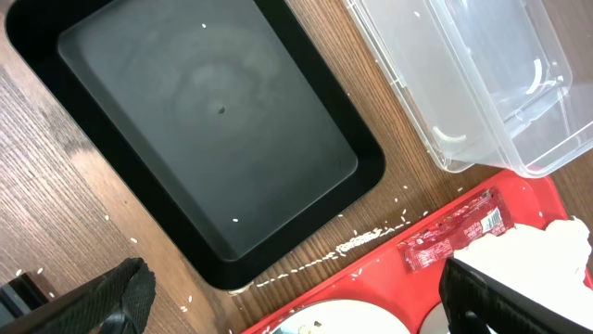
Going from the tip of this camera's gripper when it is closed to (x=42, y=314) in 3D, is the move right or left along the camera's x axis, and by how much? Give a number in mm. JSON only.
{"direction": "left", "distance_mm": 51}

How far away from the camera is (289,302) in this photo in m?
0.305

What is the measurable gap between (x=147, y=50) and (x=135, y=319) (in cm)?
24.9

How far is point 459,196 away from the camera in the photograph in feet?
1.084

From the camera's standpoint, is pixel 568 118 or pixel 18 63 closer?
pixel 18 63

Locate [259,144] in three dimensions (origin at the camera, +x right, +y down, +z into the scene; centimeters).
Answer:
(-3.6, -2.2, 28.8)

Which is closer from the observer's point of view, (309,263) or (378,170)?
(378,170)

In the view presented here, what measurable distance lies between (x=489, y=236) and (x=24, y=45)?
449 mm

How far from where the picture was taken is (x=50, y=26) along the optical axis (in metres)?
0.242

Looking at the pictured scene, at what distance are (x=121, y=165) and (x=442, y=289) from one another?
0.818 ft

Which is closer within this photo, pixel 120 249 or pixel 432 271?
pixel 120 249

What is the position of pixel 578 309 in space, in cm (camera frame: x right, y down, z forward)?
(32.6, 16.4, 34.6)

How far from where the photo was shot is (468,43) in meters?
0.318

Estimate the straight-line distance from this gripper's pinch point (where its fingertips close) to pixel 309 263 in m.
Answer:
0.220

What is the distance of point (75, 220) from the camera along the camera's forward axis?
0.267 metres

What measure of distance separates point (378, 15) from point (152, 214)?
27.3 centimetres

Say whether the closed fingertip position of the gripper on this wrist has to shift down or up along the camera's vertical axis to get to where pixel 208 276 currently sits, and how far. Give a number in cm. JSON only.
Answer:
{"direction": "down", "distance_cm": 5.9}

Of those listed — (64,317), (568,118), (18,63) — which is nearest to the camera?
(64,317)

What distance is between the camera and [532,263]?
329 mm

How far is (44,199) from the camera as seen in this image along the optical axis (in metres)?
0.262

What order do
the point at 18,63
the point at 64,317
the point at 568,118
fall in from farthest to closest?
the point at 568,118 → the point at 18,63 → the point at 64,317

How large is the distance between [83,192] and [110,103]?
0.083 meters

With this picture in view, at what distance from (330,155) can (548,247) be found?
0.271 m

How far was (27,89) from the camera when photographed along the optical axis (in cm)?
25.5

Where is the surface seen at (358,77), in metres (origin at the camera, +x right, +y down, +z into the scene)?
(0.061, -0.091, 0.302)

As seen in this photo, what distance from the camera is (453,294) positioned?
0.287ft

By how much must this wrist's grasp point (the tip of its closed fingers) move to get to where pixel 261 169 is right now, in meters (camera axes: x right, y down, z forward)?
(-0.033, -0.032, 0.195)
